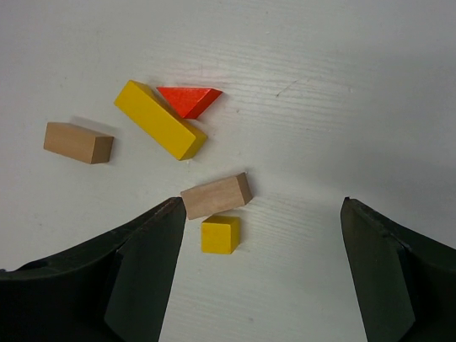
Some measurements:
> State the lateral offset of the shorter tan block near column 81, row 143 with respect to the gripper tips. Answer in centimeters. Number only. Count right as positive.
-15
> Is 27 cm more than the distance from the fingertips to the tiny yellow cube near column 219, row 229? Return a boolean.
true
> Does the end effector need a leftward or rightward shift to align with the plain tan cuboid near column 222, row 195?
left
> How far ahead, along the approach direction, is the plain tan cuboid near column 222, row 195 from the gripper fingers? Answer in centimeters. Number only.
7
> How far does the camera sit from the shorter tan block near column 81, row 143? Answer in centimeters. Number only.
28
